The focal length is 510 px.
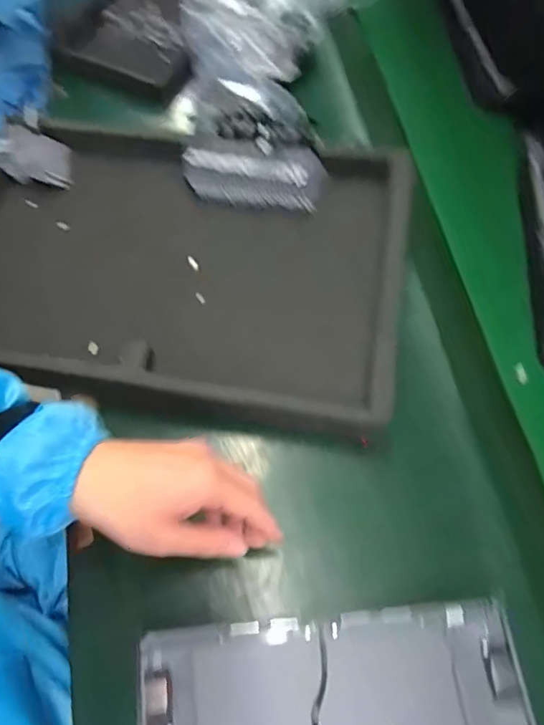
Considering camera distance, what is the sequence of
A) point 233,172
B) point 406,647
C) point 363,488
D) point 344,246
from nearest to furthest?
point 406,647
point 363,488
point 233,172
point 344,246

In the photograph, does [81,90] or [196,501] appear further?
[81,90]

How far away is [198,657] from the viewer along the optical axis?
1.071ft

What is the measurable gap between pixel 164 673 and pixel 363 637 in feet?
0.463

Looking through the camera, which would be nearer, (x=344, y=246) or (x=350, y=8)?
(x=344, y=246)

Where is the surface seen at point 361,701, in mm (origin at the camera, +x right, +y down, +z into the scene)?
(59, 231, 323)

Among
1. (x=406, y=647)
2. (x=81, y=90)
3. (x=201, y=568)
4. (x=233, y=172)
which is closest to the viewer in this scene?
(x=406, y=647)

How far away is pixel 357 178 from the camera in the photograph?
541 millimetres

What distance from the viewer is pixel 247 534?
12.65 inches

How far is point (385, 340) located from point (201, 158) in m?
0.254

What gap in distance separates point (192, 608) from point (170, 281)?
339 mm

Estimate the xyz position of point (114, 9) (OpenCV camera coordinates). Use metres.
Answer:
(-0.204, -0.429, 0.675)

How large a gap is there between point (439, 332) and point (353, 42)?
40.5 cm

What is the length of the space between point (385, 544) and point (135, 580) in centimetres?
20.2

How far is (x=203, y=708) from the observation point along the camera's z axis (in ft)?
1.028

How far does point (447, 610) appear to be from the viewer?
0.351 m

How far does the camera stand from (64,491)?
0.885ft

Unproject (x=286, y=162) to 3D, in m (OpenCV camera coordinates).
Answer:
(0.008, -0.188, 0.529)

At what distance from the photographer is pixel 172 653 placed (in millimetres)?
325

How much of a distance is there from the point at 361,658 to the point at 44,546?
13.32 inches

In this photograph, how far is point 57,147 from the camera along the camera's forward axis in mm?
549

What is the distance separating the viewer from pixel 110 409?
428 millimetres

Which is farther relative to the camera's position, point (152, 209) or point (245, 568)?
point (152, 209)
